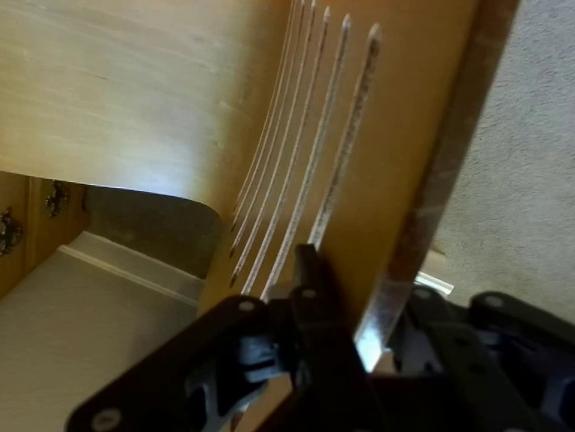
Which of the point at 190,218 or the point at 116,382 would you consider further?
the point at 190,218

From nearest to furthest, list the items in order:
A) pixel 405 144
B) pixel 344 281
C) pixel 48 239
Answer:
pixel 405 144 < pixel 344 281 < pixel 48 239

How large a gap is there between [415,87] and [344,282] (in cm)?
5.8

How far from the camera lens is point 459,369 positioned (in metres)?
0.091

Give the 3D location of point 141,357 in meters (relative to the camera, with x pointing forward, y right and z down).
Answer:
(0.956, -0.326, 0.314)

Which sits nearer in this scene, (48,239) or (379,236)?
(379,236)

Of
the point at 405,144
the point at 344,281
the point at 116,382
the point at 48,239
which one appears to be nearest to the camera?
the point at 116,382

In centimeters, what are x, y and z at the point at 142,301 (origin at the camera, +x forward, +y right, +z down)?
(108.0, -36.5, 21.5)

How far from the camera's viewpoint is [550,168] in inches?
35.14

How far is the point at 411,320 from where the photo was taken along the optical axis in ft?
0.383

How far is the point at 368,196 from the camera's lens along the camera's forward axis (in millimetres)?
127

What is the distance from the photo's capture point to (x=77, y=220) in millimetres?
1103

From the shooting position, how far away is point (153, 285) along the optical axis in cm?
112.7

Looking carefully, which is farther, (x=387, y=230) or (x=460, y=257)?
(x=460, y=257)

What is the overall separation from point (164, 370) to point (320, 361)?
34 millimetres

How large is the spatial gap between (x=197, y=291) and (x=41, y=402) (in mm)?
467

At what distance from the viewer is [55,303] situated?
96.0 centimetres

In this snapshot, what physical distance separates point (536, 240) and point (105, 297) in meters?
0.983

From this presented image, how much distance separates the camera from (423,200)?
103 mm

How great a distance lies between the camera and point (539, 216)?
94.7cm

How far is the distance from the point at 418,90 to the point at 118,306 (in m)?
1.055

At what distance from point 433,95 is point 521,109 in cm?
86.1

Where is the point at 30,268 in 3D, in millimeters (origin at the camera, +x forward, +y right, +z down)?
(968, -587, 120)
